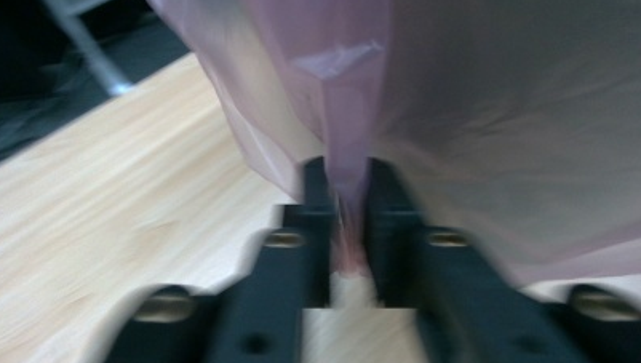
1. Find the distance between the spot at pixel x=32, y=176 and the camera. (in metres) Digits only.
0.286
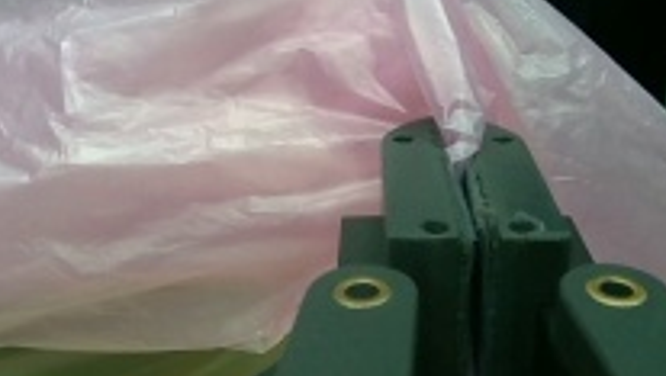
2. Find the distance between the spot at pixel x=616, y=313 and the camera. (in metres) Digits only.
0.066
